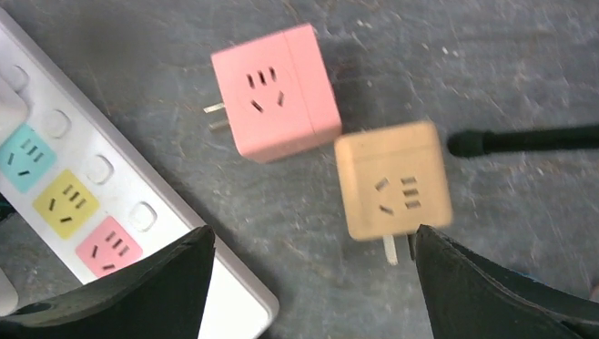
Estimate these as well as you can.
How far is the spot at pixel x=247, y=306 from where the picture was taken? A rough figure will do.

approx. 24 centimeters

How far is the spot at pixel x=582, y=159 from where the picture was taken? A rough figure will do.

approx. 25 centimeters

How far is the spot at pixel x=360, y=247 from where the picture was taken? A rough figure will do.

approx. 26 centimeters

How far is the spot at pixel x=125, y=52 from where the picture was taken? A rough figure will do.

approx. 29 centimeters

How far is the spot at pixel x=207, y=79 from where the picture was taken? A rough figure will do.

approx. 28 centimeters

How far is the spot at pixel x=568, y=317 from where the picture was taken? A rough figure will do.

approx. 6 centimeters

